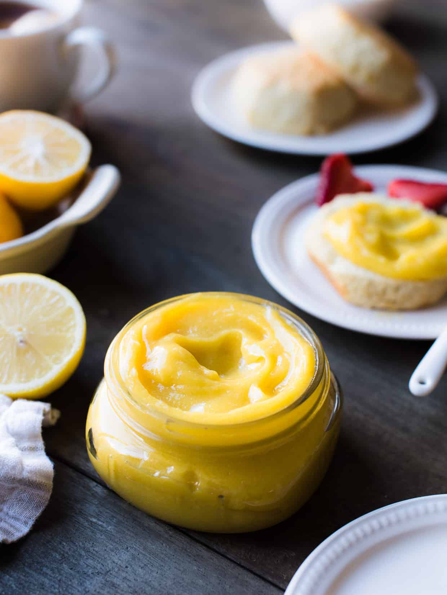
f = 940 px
If you measured the scone near <291, 93> with a tape, what would you get along its longest side? Use a full sentence.
Answer: Based on the photo, the length of the scone near <291, 93> is estimated at 3.0 inches.
Check which of the jar rim and the sliced strawberry near <338, 179> is farther from the camera. Use a full sentence.
Answer: Between the jar rim and the sliced strawberry near <338, 179>, the greater distance from the camera belongs to the sliced strawberry.
Camera-to-glass jar near <215, 452> range? Use a full sentence.
Answer: Along the camera's viewing axis, the glass jar near <215, 452> is 13.3 inches out.
Is the sliced strawberry near <338, 179> more than 2 inches in width?
Answer: no
